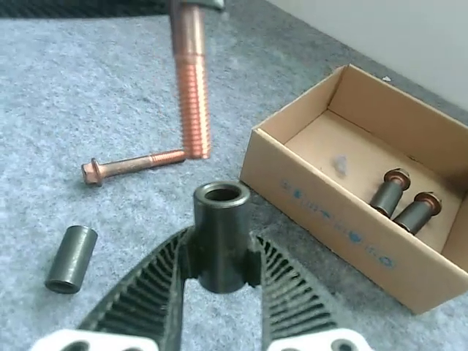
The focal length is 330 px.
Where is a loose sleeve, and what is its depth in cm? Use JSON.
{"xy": [71, 258], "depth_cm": 18.0}
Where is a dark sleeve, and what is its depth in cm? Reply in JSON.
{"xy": [221, 227], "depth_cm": 10.0}
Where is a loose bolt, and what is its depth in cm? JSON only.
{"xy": [131, 167], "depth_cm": 23.7}
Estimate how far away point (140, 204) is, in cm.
22.7
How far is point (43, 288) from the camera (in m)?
0.181
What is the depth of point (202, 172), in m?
0.257
